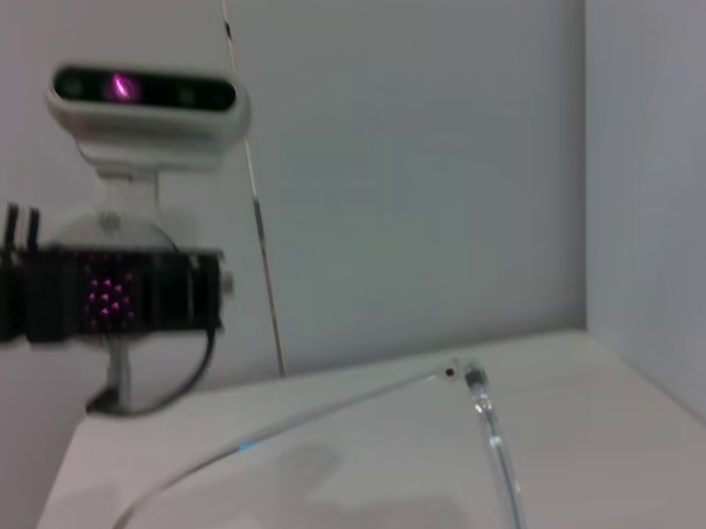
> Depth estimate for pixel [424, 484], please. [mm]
599 millimeters.
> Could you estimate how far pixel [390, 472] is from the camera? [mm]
617 millimeters.
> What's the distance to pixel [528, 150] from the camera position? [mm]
781 millimeters.
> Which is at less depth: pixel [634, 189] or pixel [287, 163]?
Pixel [634, 189].
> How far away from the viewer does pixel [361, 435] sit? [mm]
679 millimeters.
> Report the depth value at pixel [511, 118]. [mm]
767 millimeters.
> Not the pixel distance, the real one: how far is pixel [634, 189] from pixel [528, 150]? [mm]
155 millimeters.
